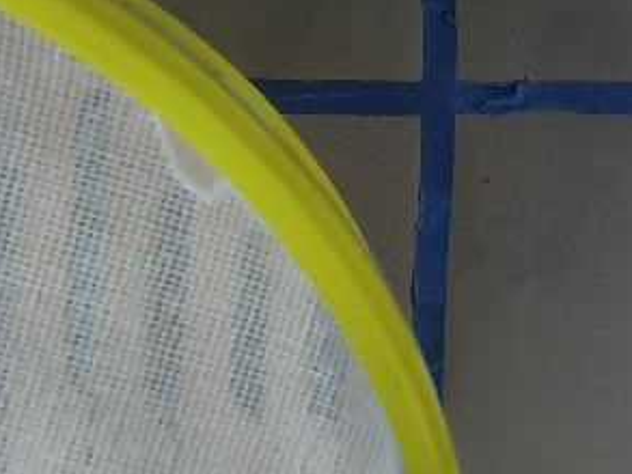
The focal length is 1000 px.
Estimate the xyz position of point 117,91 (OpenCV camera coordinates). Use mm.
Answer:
(-32, -24, 164)

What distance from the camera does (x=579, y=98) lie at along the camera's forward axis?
288 millimetres

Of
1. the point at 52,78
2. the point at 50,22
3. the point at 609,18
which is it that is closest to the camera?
the point at 50,22

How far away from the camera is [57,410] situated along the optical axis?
18.8 centimetres

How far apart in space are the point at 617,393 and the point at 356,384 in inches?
6.52

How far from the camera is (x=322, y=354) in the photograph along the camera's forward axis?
17.3 cm

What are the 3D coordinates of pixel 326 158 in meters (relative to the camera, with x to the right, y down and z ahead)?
(0.003, -0.023, 0.291)

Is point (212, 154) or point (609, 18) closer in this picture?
point (212, 154)

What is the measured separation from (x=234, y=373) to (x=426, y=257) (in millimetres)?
129

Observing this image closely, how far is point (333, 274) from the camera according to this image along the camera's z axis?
119 millimetres

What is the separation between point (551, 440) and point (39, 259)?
0.191m

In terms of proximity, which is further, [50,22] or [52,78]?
[52,78]

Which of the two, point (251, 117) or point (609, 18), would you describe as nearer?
point (251, 117)

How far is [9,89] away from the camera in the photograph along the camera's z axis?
16.9cm

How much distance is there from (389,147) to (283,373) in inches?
5.02

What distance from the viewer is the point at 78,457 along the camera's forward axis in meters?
0.190

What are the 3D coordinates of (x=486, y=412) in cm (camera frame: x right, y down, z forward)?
(5.3, 5.5, 31.0)

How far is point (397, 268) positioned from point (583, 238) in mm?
57

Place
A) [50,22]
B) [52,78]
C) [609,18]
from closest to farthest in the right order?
1. [50,22]
2. [52,78]
3. [609,18]

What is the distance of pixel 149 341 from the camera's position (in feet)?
0.600

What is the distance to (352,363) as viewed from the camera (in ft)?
0.559

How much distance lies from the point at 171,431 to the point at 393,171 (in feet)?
0.425

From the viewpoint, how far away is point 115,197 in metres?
0.175
